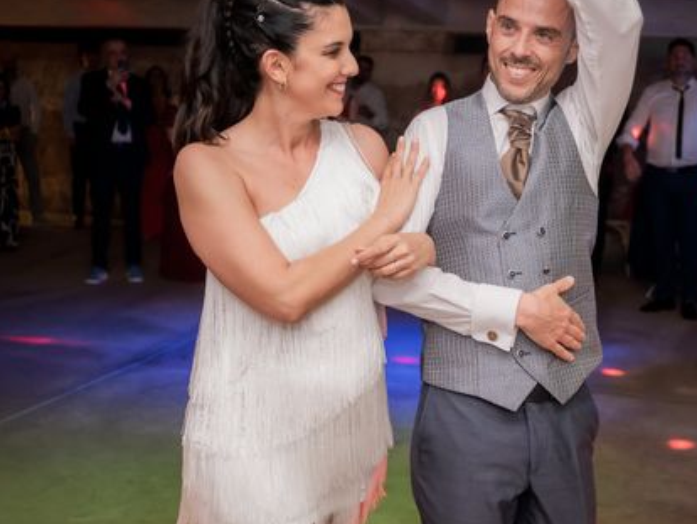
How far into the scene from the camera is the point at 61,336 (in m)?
4.98

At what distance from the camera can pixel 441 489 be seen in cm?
151

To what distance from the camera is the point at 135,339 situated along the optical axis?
4932 millimetres

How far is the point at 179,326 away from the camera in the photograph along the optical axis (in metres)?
5.27

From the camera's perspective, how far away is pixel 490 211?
149 centimetres

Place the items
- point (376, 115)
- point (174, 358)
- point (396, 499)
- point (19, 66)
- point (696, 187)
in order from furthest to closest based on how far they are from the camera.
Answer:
point (19, 66) > point (376, 115) > point (696, 187) > point (174, 358) > point (396, 499)

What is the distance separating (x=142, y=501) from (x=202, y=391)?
1.66 meters

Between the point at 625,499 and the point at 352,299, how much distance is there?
1.88m

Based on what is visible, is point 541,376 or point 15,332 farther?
point 15,332

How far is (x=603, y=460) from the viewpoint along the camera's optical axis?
337cm

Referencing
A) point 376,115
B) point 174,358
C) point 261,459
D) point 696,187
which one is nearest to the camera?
point 261,459

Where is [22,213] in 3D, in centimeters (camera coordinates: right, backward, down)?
(-338, -1038, -51)

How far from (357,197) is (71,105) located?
23.8 ft

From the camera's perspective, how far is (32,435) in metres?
3.56

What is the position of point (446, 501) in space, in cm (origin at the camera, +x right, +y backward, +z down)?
(15, -150, 37)

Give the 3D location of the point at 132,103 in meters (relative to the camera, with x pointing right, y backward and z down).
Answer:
(-1.34, -6.11, -0.98)

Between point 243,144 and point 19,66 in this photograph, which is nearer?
point 243,144

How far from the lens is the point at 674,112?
5658 millimetres

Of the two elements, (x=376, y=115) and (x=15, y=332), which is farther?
(x=376, y=115)

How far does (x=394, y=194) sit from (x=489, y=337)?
262mm

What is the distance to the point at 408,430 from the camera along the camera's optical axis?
12.1ft

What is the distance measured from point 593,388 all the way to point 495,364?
9.61 feet

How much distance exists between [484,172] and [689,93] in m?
4.69
